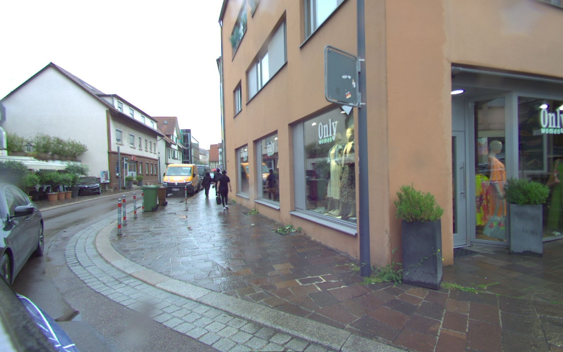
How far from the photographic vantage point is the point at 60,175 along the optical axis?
20404mm

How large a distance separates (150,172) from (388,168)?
38933 millimetres

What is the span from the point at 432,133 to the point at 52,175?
21.7 metres

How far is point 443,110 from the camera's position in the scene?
13.7 ft

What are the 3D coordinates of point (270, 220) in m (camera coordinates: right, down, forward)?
(-0.20, 1.38, 9.25)

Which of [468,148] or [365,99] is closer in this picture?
[365,99]

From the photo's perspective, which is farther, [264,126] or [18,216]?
[264,126]

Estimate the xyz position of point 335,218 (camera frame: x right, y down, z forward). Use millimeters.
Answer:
(1240, 899, 6271)

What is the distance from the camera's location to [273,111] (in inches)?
342

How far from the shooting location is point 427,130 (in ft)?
13.4

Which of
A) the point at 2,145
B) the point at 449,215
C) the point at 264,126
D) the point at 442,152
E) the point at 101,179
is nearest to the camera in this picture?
the point at 449,215

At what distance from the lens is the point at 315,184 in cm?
795

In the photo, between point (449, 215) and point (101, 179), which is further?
point (101, 179)

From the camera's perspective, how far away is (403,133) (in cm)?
397

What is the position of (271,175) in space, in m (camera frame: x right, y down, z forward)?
(-0.26, 0.02, 12.81)

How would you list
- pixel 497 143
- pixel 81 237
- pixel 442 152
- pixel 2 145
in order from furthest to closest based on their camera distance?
pixel 2 145, pixel 81 237, pixel 497 143, pixel 442 152

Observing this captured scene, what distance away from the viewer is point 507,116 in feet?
16.0

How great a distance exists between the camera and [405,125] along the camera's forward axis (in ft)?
13.1

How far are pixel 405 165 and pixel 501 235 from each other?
2.72m

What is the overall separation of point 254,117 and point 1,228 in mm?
8113

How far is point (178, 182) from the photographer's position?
1976 cm

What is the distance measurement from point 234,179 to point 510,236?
11861mm

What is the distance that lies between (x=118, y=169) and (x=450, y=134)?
3015cm
